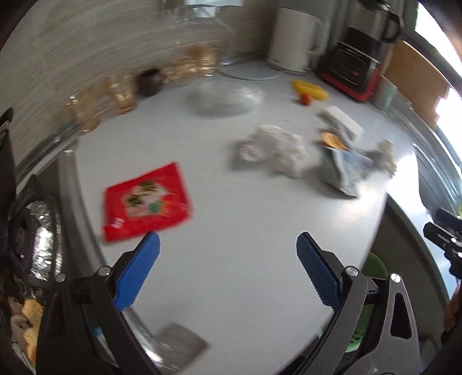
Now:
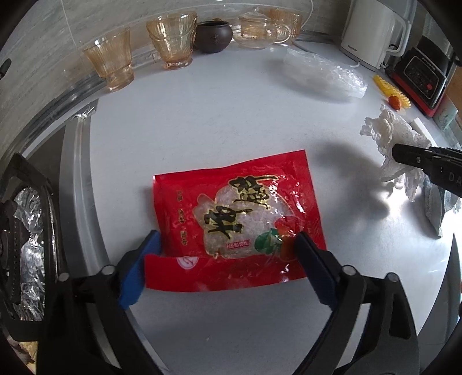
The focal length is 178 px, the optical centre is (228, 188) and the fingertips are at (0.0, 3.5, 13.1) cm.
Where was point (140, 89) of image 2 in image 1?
[104, 131]
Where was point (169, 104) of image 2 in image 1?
[121, 140]
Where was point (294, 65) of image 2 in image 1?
[202, 96]
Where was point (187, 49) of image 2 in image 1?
[132, 98]
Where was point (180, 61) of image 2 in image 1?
[129, 106]
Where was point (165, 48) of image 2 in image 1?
[117, 100]
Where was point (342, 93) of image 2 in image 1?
[238, 107]
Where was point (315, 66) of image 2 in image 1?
[216, 93]
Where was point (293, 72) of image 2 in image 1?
[202, 101]
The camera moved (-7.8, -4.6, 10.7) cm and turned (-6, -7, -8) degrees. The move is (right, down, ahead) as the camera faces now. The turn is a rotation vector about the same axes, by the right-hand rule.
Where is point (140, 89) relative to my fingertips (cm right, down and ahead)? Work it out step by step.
Match in image 1: (104, 131)
Lens distortion: too large to triangulate
Depth ≈ 19.7 cm
Right of the camera ≈ -12.2 cm
Down from the camera ≈ -13.6 cm
Offset = (right, down, depth) − fingertips = (-12.2, -13.6, 19.7) − (0.0, 3.5, 13.1) = (-12.2, -17.1, 6.6) cm
Between the fingers? no
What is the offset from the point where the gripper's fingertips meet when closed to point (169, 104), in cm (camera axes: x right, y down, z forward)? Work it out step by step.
Match in image 1: (121, 140)
Lens distortion: too large to triangulate
Depth ≈ 17.7 cm
Right of the camera ≈ -6.6 cm
Down from the camera ≈ -9.4 cm
Offset = (right, down, depth) − fingertips = (-6.6, -9.4, 17.7) − (0.0, 3.5, 13.1) = (-6.6, -12.9, 4.6) cm
Between the fingers? no
